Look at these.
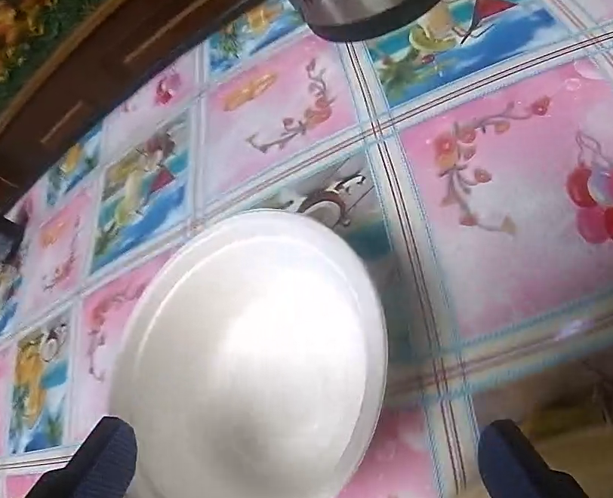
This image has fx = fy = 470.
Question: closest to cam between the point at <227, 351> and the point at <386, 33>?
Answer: point at <227, 351>

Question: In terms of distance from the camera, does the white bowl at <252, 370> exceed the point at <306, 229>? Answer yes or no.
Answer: yes

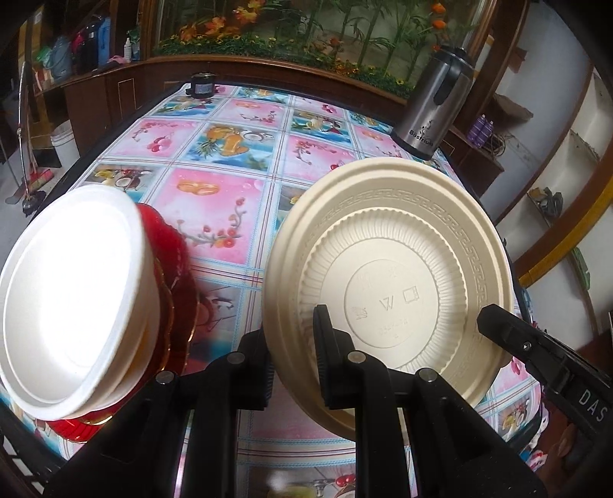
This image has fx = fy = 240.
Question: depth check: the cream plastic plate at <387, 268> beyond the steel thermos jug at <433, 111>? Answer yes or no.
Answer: no

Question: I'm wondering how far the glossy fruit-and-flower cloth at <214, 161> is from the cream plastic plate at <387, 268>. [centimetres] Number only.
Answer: 27

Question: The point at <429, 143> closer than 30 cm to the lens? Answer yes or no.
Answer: no

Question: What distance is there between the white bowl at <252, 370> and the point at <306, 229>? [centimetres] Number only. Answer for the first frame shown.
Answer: 8

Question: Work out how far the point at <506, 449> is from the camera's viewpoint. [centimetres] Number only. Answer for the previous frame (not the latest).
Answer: 9

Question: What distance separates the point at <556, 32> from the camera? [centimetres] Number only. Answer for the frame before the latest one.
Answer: 23

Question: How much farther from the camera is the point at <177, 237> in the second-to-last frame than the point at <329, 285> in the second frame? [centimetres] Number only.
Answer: 20

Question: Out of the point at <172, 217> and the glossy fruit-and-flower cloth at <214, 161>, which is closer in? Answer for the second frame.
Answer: point at <172, 217>

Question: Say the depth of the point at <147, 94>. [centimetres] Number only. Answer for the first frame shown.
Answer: 47

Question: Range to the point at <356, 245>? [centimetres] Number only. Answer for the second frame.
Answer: 14

